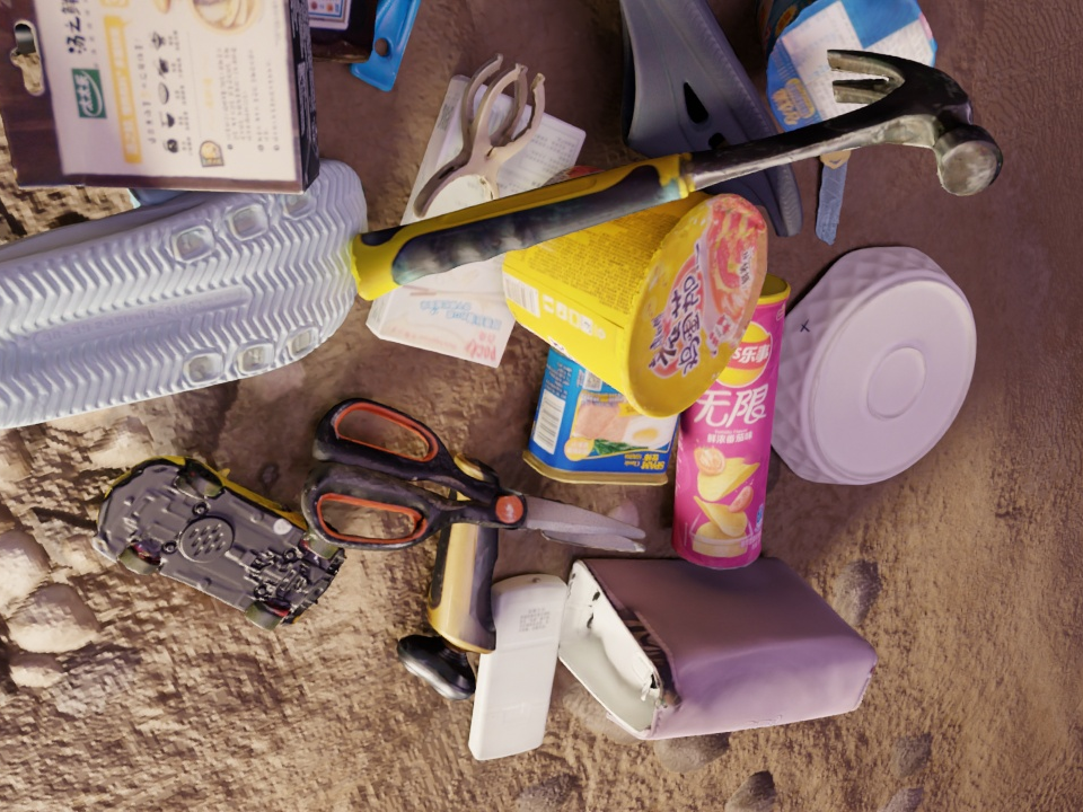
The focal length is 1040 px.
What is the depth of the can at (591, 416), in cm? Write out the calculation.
Edge pixels: (534, 410), (674, 444)
Real size across the view ≈ 9.7 cm
Apparent size = sqrt((674 - 534)^2 + (444 - 410)^2) = 144 px
Depth = focal length * real size / apparent size = 1040 * 9.7 / 144 = 70.1 cm
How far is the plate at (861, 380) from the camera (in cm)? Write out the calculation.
Edge pixels: (873, 247), (873, 483)
Real size across the view ≈ 18.9 cm
Apparent size = 483 - 247 = 236 px
Depth = focal length * real size / apparent size = 1040 * 18.9 / 236 = 83.3 cm
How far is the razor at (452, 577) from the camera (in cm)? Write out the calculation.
Edge pixels: (495, 473), (431, 687)
Real size across the view ≈ 15.0 cm
Apparent size = sqrt((495 - 431)^2 + (687 - 473)^2) = 223 px
Depth = focal length * real size / apparent size = 1040 * 15.0 / 223 = 70.0 cm
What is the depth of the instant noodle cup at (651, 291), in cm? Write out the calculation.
Edge pixels: (501, 274), (766, 274)
Real size across the view ≈ 15.9 cm
Apparent size = 766 - 501 = 265 px
Depth = focal length * real size / apparent size = 1040 * 15.9 / 265 = 62.4 cm
